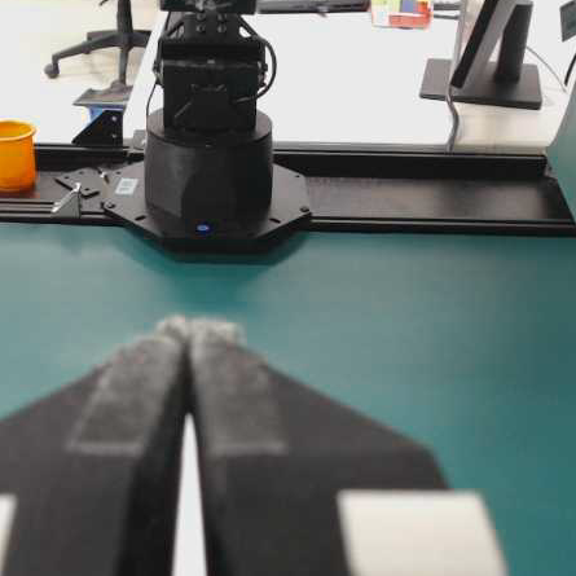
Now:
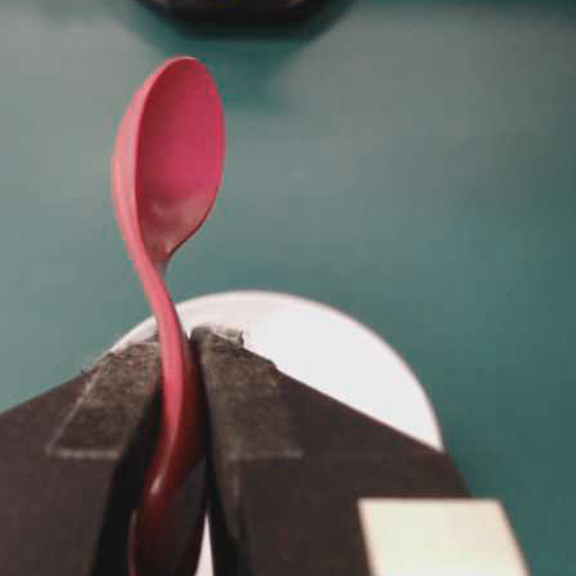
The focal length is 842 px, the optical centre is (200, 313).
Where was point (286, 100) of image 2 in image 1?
[253, 303]
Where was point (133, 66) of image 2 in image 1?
[130, 280]
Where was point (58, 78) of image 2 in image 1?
[69, 287]
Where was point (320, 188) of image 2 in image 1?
[281, 362]
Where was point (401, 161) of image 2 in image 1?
[347, 344]
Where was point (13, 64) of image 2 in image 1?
[33, 277]
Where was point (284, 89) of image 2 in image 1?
[251, 296]
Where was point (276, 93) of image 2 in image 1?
[245, 299]
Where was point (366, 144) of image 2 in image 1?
[319, 333]
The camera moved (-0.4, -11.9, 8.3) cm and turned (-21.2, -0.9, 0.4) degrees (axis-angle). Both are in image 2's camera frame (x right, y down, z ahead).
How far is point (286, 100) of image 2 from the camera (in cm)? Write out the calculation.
Same point in image 1: (253, 303)
Lens distortion: small
With the camera's turn undone = (253, 303) rotated by (21.2, 0.9, -0.4) degrees = (270, -26)
Disparity in y = -26 - 100 = -126 px
Pixels from centre = -26 - 313 = -339 px
Depth = (focal length × move down - pixels from centre × move ahead) / disparity = (842 × (-11.9) - (-339) × 8.3) / (-126) = (-10019.8 - (-2813.7)) / (-126) = -7206.1 / (-126) = 57.2 cm
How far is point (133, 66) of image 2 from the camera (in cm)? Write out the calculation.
Same point in image 1: (130, 280)
Lens distortion: small
With the camera's turn undone = (130, 280) rotated by (21.2, 0.9, -0.4) degrees = (136, -51)
Disparity in y = -51 - 66 = -117 px
Pixels from centre = -51 - 313 = -364 px
Depth = (focal length × move down - pixels from centre × move ahead) / disparity = (842 × (-11.9) - (-364) × 8.3) / (-117) = (-10019.8 - (-3021.2)) / (-117) = -6998.6 / (-117) = 59.8 cm
